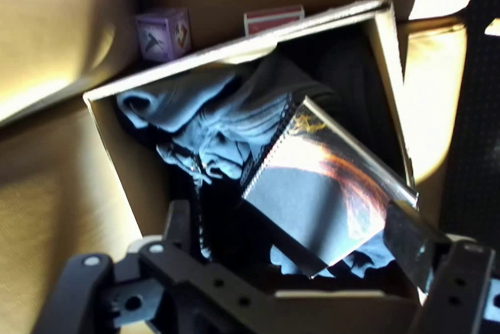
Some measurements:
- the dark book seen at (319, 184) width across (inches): 6
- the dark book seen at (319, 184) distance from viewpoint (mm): 408
